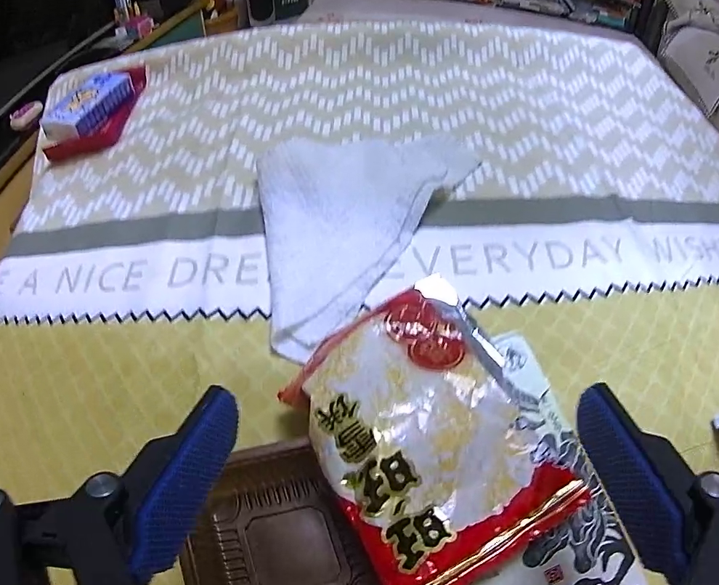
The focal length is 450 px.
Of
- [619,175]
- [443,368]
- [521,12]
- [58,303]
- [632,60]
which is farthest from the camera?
[521,12]

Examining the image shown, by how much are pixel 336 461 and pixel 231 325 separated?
101mm

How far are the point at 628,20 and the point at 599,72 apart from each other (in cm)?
233.4

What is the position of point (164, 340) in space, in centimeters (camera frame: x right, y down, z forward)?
(-9.4, 2.4, 20.0)

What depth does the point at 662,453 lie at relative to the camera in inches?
2.70

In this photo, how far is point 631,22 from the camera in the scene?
1.82 m

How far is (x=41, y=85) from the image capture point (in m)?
1.15

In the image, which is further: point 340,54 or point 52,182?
point 340,54

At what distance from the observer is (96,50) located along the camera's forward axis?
131.0 cm

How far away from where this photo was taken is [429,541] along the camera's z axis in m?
0.11

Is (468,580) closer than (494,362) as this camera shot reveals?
Yes

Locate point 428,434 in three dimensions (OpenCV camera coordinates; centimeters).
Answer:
(2.0, 4.2, 12.7)

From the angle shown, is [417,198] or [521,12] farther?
[521,12]

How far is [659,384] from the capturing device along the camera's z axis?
175 mm

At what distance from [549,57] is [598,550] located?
40.1cm

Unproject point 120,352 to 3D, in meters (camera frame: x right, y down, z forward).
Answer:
(-0.118, 0.030, 0.196)

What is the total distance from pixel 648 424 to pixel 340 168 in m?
0.21

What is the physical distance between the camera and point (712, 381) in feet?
0.56

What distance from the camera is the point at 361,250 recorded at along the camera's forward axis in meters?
0.22

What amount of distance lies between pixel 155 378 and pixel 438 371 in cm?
12.9

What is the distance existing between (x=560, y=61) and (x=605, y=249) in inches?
9.29

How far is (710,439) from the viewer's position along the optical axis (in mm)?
155

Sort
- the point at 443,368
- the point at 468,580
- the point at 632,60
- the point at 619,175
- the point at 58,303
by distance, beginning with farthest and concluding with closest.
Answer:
the point at 632,60 → the point at 619,175 → the point at 58,303 → the point at 443,368 → the point at 468,580
